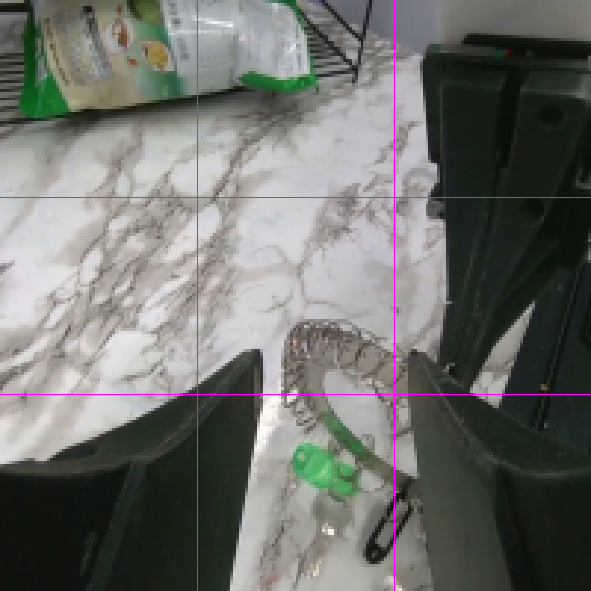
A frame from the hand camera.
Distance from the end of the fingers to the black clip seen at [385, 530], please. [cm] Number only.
20.8
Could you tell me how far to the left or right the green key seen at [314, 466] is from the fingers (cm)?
left by 2.0
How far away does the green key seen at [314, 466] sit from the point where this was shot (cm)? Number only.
31.9
